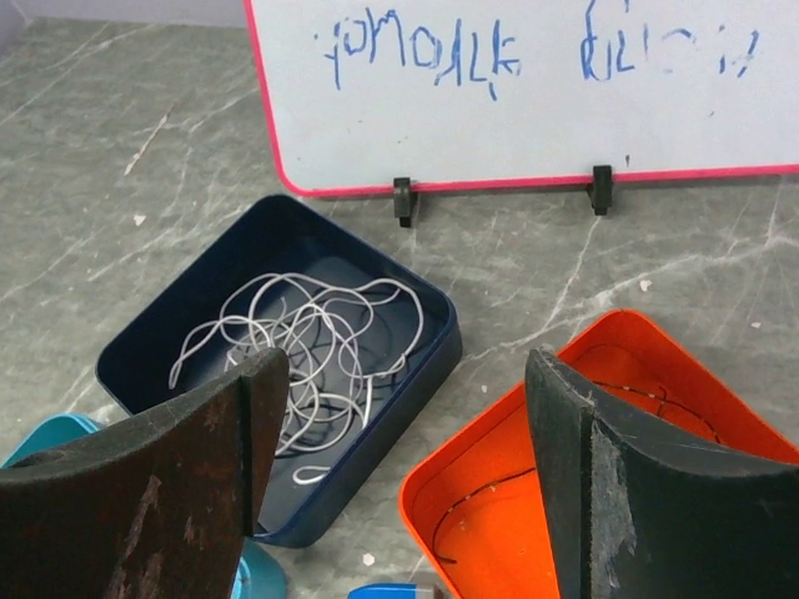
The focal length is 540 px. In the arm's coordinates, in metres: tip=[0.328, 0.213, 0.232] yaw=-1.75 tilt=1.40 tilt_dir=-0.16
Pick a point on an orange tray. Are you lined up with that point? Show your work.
Orange tray: at (491, 524)
Spot straight below the gripper: (464, 503)
Error right in the image ~ 0.015 m
Error up in the image ~ -0.012 m
Image right, in the arm's axes = (cos(yaw), sin(yaw)) = (cos(-1.75), sin(-1.75)) = (-0.178, -0.984)
Image up, in the arm's axes = (-sin(yaw), cos(yaw)) = (0.984, -0.178)
Move = error right * image right + error up * image up = 0.015 * (-0.178, -0.984) + (-0.012) * (0.984, -0.178) = (-0.014, -0.013) m
Goal = tip + move = (0.328, 0.213) + (-0.014, -0.013) = (0.314, 0.200) m
Length of the move = sqrt((-0.014)**2 + (-0.013)**2) = 0.019 m
Lined up (within 0.02 m)? 0.019 < 0.02, so yes
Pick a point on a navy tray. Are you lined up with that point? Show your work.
Navy tray: at (281, 240)
Spot straight below the gripper: (464, 503)
Error right in the image ~ -0.142 m
Error up in the image ~ 0.206 m
Image right, in the arm's axes = (cos(yaw), sin(yaw)) = (cos(-1.75), sin(-1.75)) = (-0.178, -0.984)
Image up, in the arm's axes = (-sin(yaw), cos(yaw)) = (0.984, -0.178)
Move = error right * image right + error up * image up = -0.142 * (-0.178, -0.984) + 0.206 * (0.984, -0.178) = (0.228, 0.103) m
Goal = tip + move = (0.328, 0.213) + (0.228, 0.103) = (0.556, 0.316) m
Length of the move = sqrt(0.228**2 + 0.103**2) = 0.250 m
Lined up (within 0.02 m)? 0.250 >= 0.02, so no
